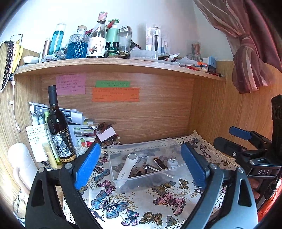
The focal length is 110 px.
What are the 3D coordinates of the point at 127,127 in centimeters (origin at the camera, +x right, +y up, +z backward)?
(-6.5, -6.5, -50.9)

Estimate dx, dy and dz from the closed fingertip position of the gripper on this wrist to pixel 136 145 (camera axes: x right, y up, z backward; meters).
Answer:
(-0.018, -0.092, -0.288)

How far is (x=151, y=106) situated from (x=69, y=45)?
42.6 cm

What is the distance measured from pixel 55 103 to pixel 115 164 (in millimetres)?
289

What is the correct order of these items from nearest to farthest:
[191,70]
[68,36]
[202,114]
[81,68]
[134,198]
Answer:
[134,198]
[81,68]
[191,70]
[68,36]
[202,114]

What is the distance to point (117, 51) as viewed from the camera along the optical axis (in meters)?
0.277

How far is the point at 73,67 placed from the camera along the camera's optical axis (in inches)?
9.32

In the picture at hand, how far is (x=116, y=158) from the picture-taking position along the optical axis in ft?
1.266

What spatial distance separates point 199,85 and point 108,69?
0.453 m

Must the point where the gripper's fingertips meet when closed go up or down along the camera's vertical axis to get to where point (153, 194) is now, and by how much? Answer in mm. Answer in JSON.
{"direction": "down", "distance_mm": 194}

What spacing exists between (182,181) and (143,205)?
15.1cm

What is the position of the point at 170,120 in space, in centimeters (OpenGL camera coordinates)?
(15.7, -3.7, -57.1)

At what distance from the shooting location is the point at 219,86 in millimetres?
374

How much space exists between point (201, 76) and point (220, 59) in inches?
8.70

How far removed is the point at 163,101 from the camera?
526mm

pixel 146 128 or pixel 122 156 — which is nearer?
pixel 122 156

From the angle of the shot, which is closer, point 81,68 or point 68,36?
point 81,68

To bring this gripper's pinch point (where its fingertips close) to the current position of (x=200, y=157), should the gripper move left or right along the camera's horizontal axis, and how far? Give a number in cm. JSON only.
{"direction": "right", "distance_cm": 5.3}

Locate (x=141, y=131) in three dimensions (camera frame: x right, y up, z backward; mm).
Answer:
(-1, -84, -535)

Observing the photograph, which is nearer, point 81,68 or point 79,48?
point 79,48

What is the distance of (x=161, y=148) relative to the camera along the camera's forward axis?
47.8 centimetres

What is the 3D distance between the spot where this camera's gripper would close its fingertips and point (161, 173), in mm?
184

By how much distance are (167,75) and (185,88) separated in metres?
0.131

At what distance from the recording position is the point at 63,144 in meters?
0.251

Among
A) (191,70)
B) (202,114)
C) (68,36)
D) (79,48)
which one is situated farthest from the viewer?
(202,114)

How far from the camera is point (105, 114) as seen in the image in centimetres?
46.2

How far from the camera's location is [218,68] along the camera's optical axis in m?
0.361
